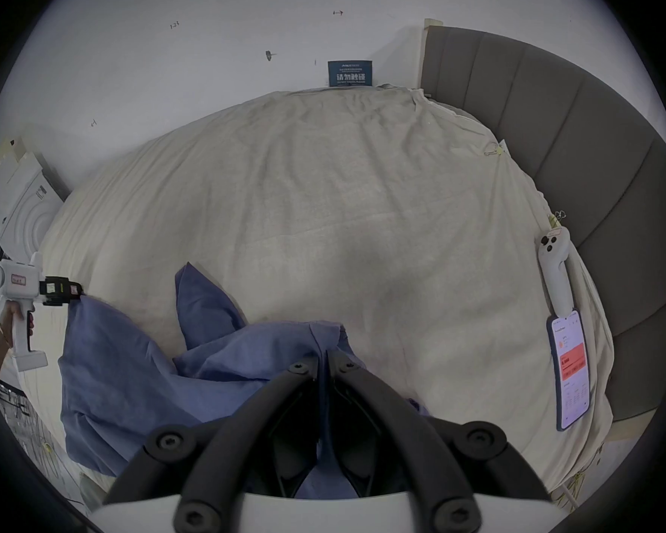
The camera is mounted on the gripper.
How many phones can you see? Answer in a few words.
Just one phone
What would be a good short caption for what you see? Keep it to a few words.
Gripper over crumpled cloth on a bed
does the dark blue sign at [349, 73] sit closer to the lens than the spot at [243, 206] does
True or false?
False
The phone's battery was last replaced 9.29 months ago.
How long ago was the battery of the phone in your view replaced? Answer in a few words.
9.29 months ago
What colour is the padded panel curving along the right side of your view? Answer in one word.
Grey
